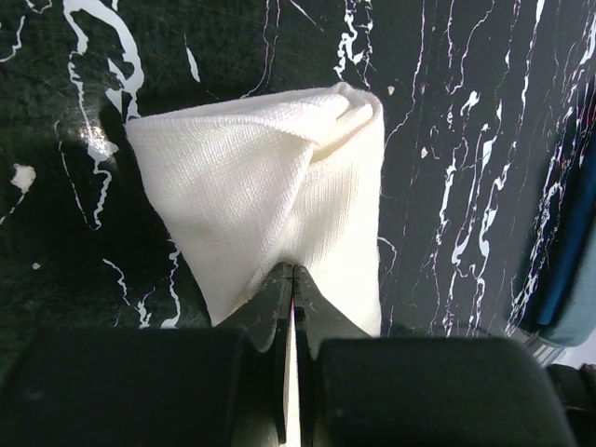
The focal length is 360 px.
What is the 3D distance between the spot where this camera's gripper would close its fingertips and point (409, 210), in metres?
0.101

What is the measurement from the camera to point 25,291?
4.13 inches

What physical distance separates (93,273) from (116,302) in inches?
0.53

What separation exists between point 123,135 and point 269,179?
0.046m

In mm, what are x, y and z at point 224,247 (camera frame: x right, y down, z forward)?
(-26, 7, 126)

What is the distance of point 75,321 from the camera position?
0.116 m

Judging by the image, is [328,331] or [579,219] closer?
[328,331]

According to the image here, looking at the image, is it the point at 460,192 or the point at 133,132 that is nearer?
the point at 133,132

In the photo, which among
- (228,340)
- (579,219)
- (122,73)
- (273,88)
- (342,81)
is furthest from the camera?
(579,219)

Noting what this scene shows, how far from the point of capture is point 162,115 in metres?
0.107

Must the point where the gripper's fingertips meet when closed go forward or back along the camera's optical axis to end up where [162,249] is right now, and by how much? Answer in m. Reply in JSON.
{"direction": "back", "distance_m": 0.022}

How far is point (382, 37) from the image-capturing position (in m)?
0.166

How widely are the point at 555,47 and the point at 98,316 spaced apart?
0.361 meters

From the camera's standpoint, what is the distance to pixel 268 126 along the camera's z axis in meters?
0.109

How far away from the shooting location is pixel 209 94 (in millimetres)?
123

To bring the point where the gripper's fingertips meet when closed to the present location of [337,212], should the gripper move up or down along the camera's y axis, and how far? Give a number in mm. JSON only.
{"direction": "up", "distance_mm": 24}

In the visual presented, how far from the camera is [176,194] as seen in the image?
0.114m

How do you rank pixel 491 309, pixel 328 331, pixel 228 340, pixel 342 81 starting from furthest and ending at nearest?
pixel 491 309 > pixel 342 81 > pixel 328 331 > pixel 228 340

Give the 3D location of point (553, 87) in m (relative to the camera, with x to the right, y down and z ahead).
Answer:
(0.216, -0.119, 0.305)

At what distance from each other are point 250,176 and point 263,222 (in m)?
0.016

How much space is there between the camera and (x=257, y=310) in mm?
94

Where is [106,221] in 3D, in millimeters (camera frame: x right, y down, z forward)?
(-61, -2, 114)

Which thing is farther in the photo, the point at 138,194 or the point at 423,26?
the point at 423,26

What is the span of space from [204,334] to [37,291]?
10.0 centimetres

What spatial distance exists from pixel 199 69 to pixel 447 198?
18.4cm

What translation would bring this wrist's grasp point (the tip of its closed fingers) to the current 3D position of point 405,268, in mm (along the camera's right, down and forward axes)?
(70, 8, 84)

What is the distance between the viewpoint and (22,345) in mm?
108
